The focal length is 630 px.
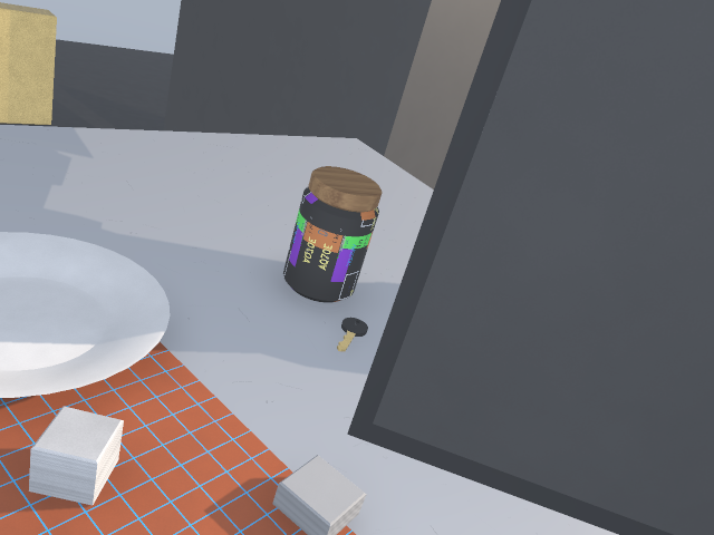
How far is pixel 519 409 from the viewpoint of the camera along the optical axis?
0.838 ft

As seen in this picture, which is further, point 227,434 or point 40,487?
point 227,434

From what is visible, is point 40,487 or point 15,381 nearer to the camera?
point 40,487

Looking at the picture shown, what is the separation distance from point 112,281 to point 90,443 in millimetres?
188

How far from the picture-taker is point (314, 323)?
21.06 inches

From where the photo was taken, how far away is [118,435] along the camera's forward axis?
0.347 metres

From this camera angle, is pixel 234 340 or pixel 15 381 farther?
pixel 234 340

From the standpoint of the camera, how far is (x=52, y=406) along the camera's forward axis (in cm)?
38.6

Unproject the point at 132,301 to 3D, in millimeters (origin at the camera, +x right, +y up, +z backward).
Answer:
(-166, -25, -476)

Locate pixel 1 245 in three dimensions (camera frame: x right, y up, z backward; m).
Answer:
(-0.266, 0.016, -0.488)

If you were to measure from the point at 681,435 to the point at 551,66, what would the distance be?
154mm

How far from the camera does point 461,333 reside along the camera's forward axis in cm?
24.7

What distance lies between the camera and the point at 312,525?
346 mm

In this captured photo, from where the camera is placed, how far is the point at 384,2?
1.094 meters

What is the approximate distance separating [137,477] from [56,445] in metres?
0.053

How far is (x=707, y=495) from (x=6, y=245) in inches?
19.11

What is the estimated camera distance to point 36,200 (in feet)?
1.934
